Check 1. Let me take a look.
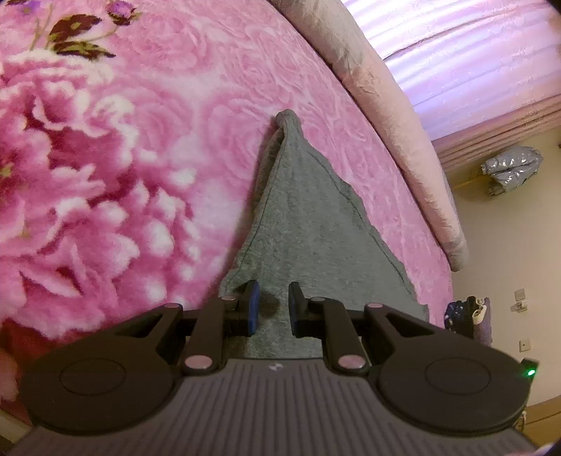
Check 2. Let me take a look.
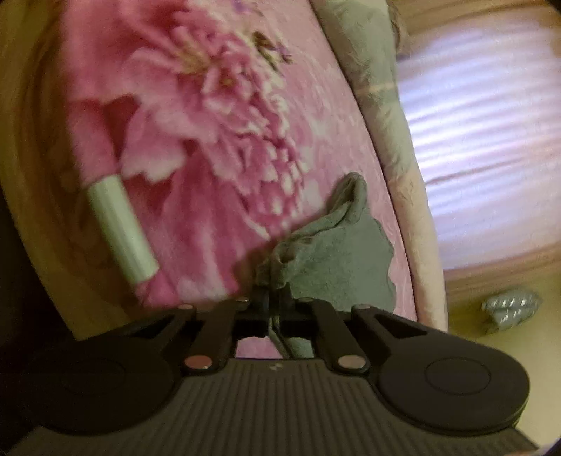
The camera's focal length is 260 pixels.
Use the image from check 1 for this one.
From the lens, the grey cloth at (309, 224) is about 22 centimeters away.
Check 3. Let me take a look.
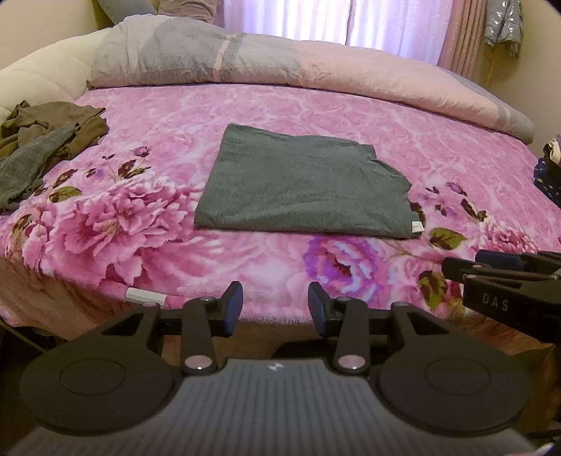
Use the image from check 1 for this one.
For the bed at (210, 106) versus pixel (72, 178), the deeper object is the bed at (210, 106).
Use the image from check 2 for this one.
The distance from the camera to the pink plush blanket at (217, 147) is 15 centimeters.
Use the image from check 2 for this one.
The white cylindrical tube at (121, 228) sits 10 centimeters from the camera.
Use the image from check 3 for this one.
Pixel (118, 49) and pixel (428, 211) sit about 112 centimeters from each other.
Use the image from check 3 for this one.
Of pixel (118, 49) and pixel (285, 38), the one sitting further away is pixel (285, 38).
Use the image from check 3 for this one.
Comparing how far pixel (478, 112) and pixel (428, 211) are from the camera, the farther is pixel (478, 112).
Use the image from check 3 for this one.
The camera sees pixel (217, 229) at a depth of 32 centimeters.
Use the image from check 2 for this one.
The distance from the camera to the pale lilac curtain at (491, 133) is 131 centimeters.
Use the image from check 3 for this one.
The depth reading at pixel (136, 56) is 70 centimeters.
